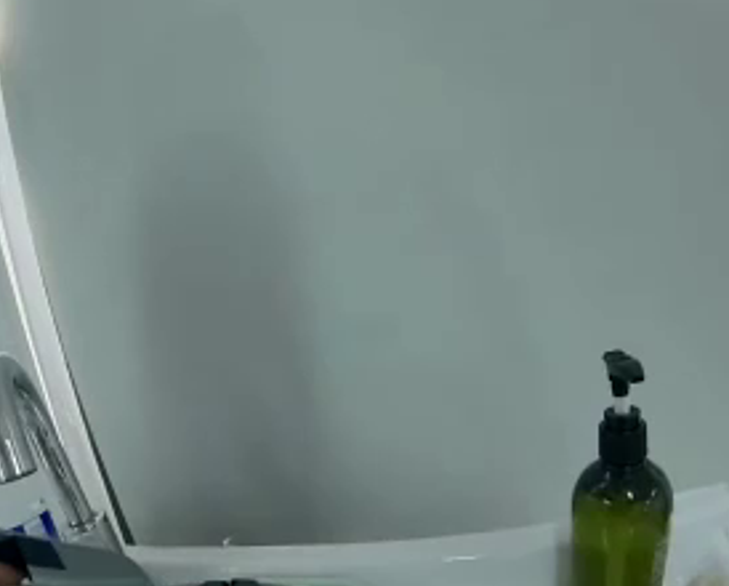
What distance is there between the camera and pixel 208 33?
1.642 ft

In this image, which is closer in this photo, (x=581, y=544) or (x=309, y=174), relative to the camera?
(x=581, y=544)

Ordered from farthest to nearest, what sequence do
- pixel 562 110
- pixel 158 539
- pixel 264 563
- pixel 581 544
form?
pixel 158 539
pixel 562 110
pixel 264 563
pixel 581 544

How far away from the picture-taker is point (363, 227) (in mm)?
489

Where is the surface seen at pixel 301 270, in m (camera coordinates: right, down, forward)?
(-0.074, -0.029, 0.496)

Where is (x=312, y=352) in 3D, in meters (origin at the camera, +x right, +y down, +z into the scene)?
(-0.062, 0.072, 0.496)

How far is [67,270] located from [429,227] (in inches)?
20.83

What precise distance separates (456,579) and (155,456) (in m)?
0.478

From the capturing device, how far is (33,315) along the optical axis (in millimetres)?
511

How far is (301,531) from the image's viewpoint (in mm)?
500

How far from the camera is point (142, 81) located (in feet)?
1.672

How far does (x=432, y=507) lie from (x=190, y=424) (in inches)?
13.94

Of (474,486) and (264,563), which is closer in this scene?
(264,563)

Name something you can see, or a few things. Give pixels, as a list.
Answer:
- green pump bottle [618, 539]

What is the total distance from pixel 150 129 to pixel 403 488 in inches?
23.33

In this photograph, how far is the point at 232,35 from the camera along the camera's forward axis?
49.8 centimetres

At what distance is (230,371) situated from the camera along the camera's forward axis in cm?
50.6

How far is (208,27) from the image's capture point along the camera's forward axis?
50.0cm
